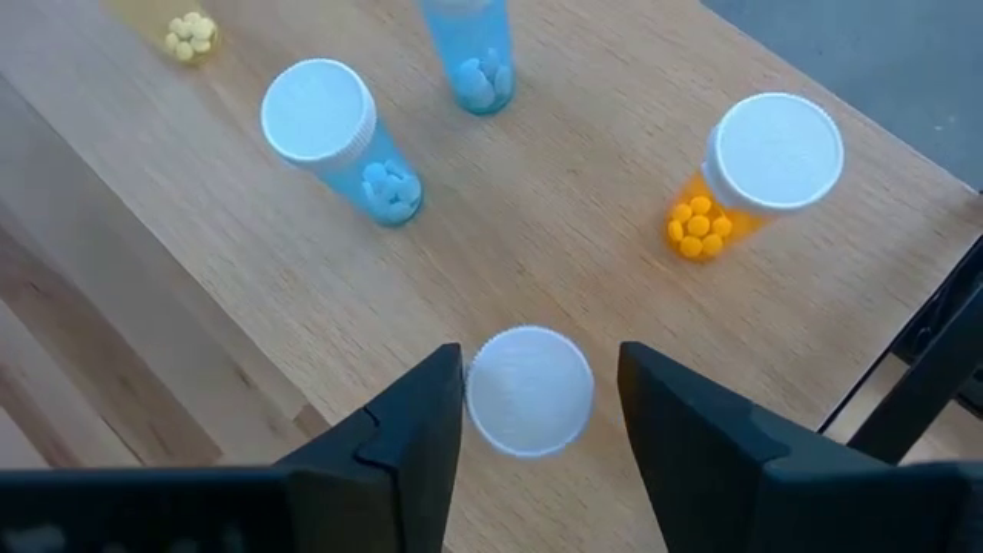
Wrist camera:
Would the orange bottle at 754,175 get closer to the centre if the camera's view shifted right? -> yes
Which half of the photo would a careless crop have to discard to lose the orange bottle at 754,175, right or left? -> right
